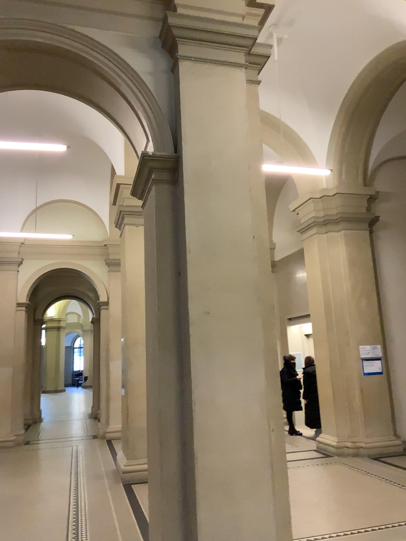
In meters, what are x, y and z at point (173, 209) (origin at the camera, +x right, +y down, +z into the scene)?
(-0.21, -0.40, 3.25)

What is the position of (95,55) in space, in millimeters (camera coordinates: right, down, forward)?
(-813, -1594, 3416)

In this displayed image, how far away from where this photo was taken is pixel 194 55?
3.42 m

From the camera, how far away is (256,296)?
3168mm

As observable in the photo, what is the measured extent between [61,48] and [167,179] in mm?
1287

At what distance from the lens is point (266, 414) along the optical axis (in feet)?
10.1

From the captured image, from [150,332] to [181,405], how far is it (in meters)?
0.55

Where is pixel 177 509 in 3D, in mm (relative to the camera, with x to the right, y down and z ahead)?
(-161, 1605, 2949)

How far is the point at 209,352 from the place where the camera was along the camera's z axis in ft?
9.89

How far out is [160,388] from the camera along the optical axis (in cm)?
315

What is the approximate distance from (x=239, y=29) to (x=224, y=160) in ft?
3.53

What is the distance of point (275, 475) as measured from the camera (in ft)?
10.0

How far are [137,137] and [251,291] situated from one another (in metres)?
1.85

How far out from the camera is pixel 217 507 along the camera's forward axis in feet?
9.20

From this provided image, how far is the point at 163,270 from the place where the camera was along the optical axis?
10.5 feet

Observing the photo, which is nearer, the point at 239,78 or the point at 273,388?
the point at 273,388

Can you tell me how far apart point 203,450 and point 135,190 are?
1936 millimetres

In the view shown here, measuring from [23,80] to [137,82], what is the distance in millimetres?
1018

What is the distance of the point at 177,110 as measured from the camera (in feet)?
11.1
